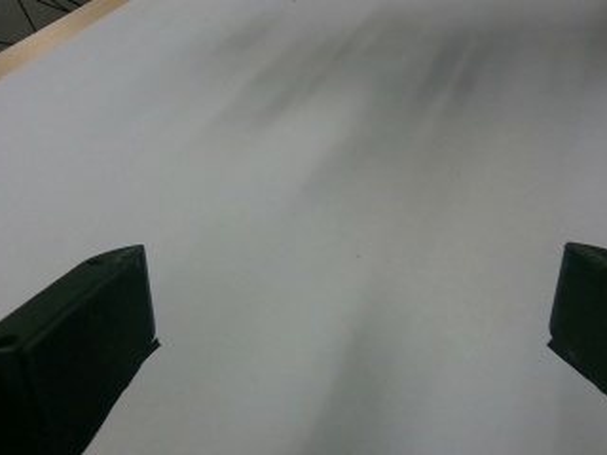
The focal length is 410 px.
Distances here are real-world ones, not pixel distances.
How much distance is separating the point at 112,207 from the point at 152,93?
123 mm

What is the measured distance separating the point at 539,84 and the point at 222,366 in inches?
11.73

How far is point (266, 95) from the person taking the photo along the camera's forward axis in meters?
0.320

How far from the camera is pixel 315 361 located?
184 mm

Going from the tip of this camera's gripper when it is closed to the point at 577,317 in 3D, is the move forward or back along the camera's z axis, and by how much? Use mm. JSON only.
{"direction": "back", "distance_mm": 31}

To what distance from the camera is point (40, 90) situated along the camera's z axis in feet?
1.155

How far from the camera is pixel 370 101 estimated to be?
30.5 cm

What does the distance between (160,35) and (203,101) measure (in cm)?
13.1

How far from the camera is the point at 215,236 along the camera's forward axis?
0.771ft

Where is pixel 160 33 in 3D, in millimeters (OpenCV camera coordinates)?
(-138, -187, 401)

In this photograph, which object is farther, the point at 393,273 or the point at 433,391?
the point at 393,273

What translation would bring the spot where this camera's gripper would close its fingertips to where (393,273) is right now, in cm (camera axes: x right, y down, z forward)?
(3.2, 1.6, 9.6)

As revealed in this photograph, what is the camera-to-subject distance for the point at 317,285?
20.9cm

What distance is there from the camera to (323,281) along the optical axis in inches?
8.26

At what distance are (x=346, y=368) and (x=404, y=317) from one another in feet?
0.123

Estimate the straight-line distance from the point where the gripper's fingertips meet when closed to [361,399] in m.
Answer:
0.088

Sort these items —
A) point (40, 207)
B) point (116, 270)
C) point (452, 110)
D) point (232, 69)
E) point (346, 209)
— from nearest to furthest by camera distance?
1. point (116, 270)
2. point (346, 209)
3. point (40, 207)
4. point (452, 110)
5. point (232, 69)

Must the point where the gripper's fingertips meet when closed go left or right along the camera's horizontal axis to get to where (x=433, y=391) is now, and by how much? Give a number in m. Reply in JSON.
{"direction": "right", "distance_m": 0.041}

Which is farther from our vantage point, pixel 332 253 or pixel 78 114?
pixel 78 114

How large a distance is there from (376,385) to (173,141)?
0.701ft

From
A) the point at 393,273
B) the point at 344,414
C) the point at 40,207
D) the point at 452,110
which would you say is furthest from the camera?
the point at 452,110

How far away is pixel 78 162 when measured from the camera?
28.6 cm

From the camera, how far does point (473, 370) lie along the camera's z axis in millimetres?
175

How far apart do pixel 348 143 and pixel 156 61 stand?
0.203 metres

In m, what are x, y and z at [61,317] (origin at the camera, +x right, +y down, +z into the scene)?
(-0.037, 0.014, 0.064)

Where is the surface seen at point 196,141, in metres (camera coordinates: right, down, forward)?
(-0.075, -0.060, 0.291)
